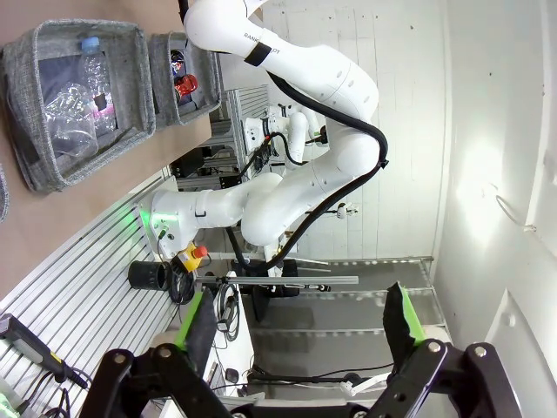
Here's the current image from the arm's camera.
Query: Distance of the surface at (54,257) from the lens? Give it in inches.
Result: About 20.8 in.
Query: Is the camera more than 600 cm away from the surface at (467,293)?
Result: No
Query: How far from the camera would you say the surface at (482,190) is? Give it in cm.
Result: The surface at (482,190) sits about 245.2 cm away.
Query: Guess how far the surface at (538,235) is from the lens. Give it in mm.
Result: Looks like 1584 mm.
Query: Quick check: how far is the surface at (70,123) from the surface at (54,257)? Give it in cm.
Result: About 31.3 cm, straight-line.
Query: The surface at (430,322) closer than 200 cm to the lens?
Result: No
